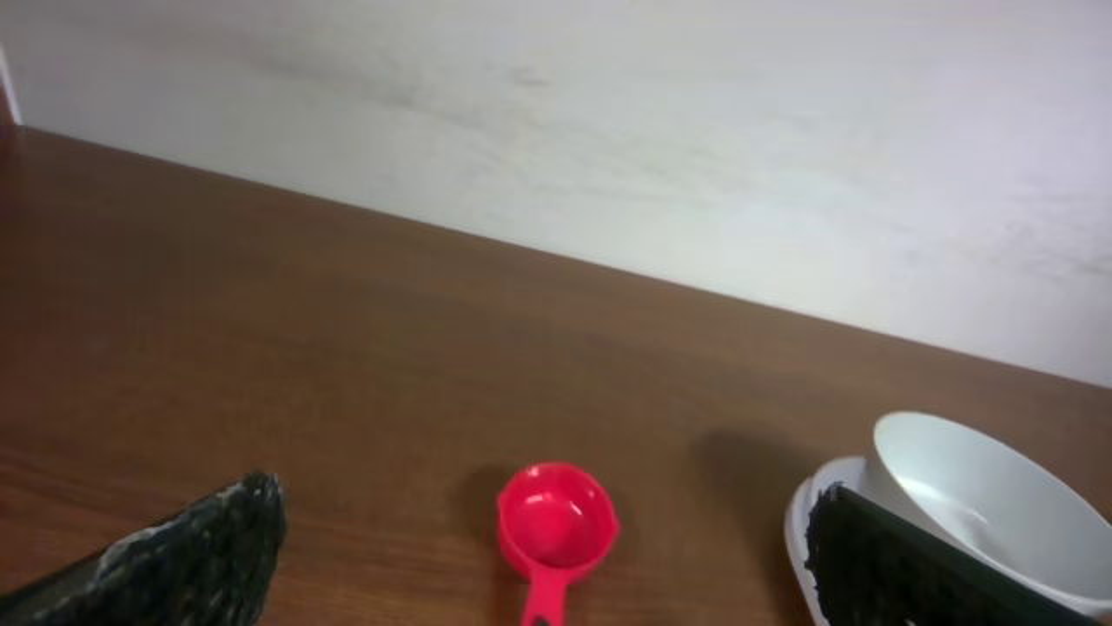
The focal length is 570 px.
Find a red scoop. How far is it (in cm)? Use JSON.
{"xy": [558, 520], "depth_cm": 29.9}
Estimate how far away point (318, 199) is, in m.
0.600
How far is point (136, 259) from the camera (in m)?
0.422
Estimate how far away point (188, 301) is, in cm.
39.5
